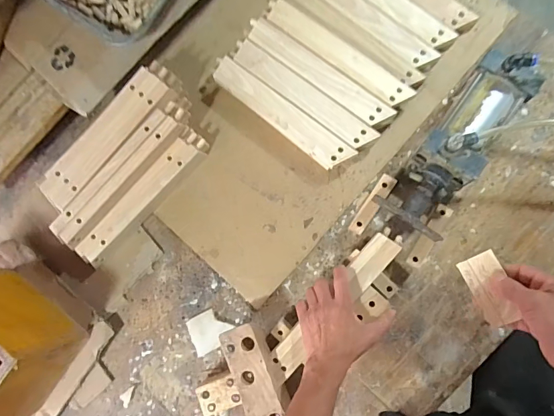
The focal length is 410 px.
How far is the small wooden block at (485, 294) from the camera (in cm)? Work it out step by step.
Endpoints: (474, 256), (508, 326)
Physical size ≈ 9.5 cm
Size in the image = sqrt((508 - 474)^2 + (326 - 256)^2) = 78 px
Depth = focal length * physical size / size in the image = 410 * 9.5 / 78 = 49.9 cm
